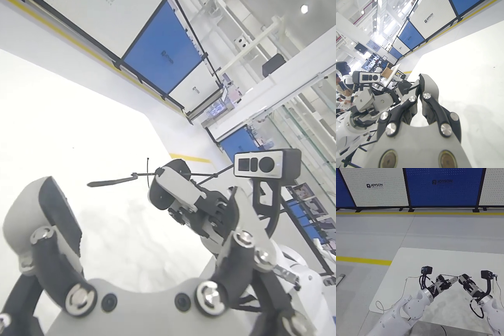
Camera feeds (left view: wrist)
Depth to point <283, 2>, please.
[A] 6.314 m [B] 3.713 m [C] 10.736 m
B
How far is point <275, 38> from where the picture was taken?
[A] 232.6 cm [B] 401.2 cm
B
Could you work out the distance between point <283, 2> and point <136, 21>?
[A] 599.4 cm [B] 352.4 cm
B
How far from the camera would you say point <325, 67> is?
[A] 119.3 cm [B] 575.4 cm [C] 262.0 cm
C
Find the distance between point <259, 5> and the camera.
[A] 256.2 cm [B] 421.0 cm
B
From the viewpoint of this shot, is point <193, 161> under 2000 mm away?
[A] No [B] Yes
A
